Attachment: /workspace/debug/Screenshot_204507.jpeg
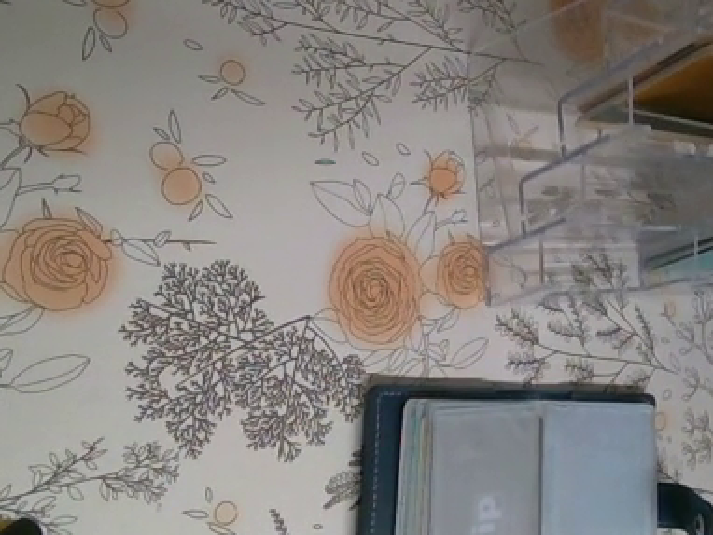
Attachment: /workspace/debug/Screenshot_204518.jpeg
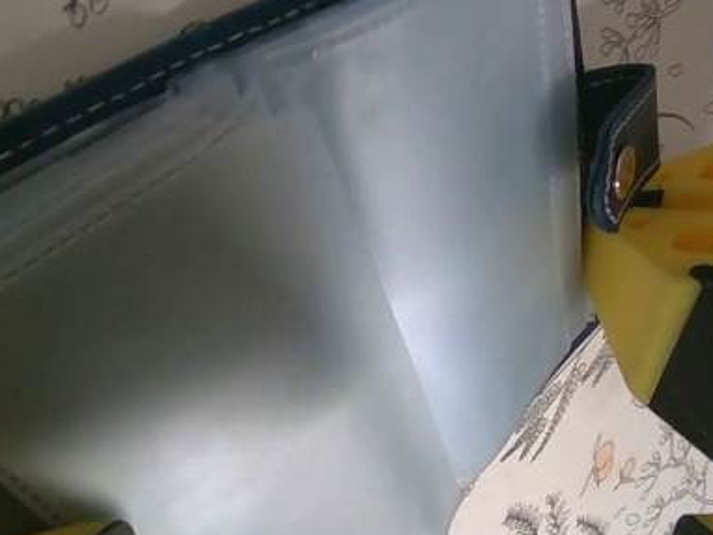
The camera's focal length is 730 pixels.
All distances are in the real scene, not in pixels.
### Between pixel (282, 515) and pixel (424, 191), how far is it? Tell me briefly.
Estimated: 5.6 cm.

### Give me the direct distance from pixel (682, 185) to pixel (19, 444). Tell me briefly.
Looks like 13.5 cm.

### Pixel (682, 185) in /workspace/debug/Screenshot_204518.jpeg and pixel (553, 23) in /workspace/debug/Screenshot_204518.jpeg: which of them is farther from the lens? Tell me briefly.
Pixel (682, 185) in /workspace/debug/Screenshot_204518.jpeg is the more distant one.

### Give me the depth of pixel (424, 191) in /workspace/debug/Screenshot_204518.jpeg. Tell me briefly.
Roughly 11.4 cm.

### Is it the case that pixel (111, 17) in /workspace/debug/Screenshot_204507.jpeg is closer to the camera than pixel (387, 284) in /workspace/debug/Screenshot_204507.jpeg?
Yes.

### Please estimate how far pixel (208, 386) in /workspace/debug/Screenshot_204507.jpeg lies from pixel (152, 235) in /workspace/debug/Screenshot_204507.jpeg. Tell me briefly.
Roughly 4.9 cm in a straight line.

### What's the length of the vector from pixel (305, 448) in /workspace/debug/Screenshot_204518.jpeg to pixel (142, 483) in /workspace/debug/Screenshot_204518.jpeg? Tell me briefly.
My estimate is 2.6 cm.

